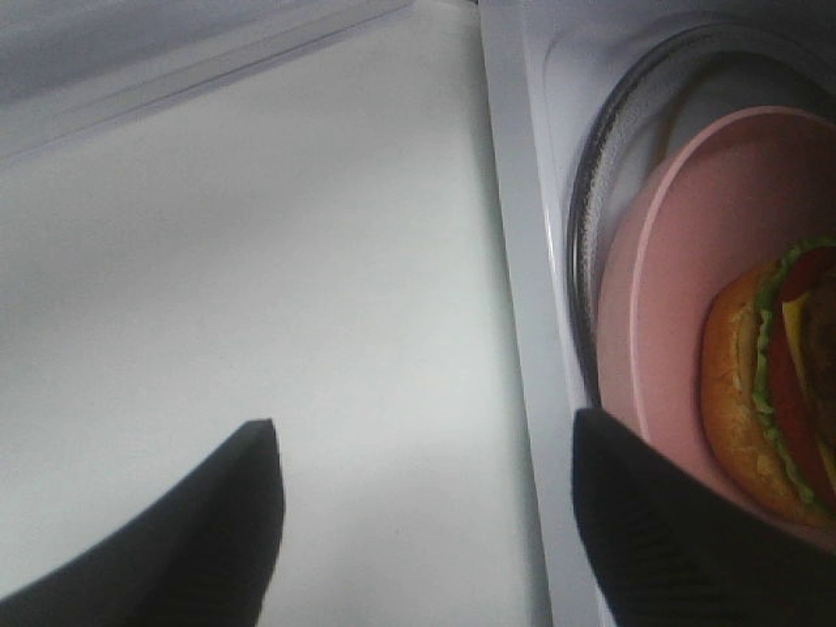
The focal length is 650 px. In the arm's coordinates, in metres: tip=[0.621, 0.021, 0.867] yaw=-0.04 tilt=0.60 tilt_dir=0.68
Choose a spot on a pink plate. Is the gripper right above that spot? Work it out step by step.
Pink plate: pixel (747, 190)
Spot straight below the gripper: (242, 379)
Offset right in the picture ≈ 0.220 m
Offset up in the picture ≈ 0.082 m
Picture right, in the arm's axes = (cos(yaw), sin(yaw)) = (cos(-0.04), sin(-0.04)) = (0.999, -0.040)
Picture up, in the arm's axes = (-sin(yaw), cos(yaw)) = (0.040, 0.999)
Move = offset right * picture right + offset up * picture up = 0.220 * (0.999, -0.040) + 0.082 * (0.040, 0.999) = (0.223, 0.073) m
Target = tip + move = (0.621, 0.021) + (0.223, 0.073) = (0.844, 0.094) m
Length of the move = sqrt(0.223^2 + 0.073^2) = 0.235 m
Lined up (within 0.02 m)? 0.235 >= 0.02, so no
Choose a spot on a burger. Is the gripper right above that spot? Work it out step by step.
Burger: pixel (767, 369)
Spot straight below the gripper: (242, 379)
Offset right in the picture ≈ 0.178 m
Offset up in the picture ≈ 0.004 m
Picture right, in the arm's axes = (cos(yaw), sin(yaw)) = (cos(-0.04), sin(-0.04)) = (0.999, -0.040)
Picture up, in the arm's axes = (-sin(yaw), cos(yaw)) = (0.040, 0.999)
Move = offset right * picture right + offset up * picture up = 0.178 * (0.999, -0.040) + 0.004 * (0.040, 0.999) = (0.178, -0.003) m
Target = tip + move = (0.621, 0.021) + (0.178, -0.003) = (0.799, 0.018) m
Length of the move = sqrt(0.178^2 + (-0.003)^2) = 0.178 m
Lined up (within 0.02 m)? 0.178 >= 0.02, so no
